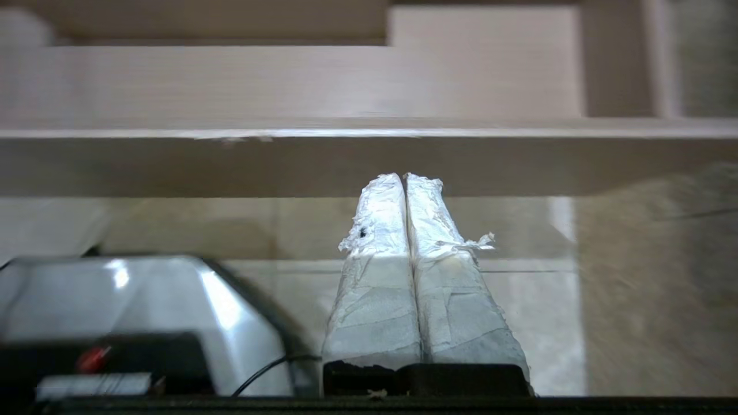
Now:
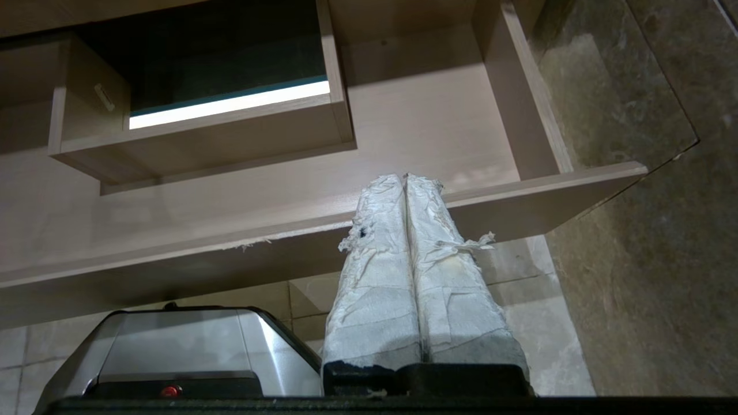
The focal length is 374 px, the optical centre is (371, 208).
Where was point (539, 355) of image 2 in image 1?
[539, 356]
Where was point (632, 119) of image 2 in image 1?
out of view
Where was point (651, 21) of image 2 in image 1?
out of view
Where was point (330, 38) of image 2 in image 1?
out of view
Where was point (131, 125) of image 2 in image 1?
out of view
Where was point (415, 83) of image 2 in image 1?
out of view
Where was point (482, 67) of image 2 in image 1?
out of view
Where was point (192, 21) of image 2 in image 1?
out of view
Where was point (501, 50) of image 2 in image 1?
out of view
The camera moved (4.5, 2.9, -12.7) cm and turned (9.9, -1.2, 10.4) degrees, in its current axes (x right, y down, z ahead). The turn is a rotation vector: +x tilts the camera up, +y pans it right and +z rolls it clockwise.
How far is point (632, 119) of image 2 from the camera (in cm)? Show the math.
In image 1: out of view, so can't triangulate
Estimated depth ≈ 48.9 cm
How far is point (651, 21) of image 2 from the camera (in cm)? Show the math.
In image 1: out of view, so can't triangulate
Estimated depth ≈ 43.2 cm
